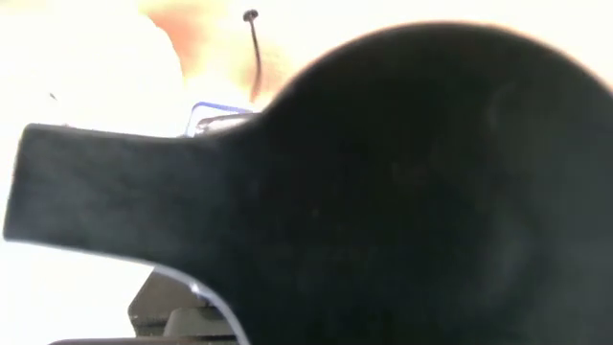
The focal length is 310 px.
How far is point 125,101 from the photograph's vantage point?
37.5cm

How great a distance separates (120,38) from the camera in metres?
0.358

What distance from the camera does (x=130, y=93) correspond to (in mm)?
376

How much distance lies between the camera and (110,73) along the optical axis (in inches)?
14.26

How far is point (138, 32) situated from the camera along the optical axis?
0.374 meters

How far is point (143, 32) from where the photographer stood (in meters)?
0.378

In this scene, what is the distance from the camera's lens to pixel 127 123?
0.373m

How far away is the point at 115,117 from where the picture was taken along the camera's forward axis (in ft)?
1.224

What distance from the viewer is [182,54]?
45.3 cm
